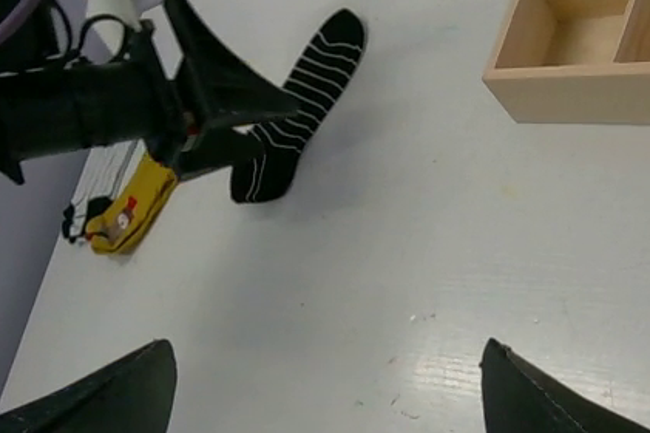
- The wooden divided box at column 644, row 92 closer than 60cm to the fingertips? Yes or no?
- yes
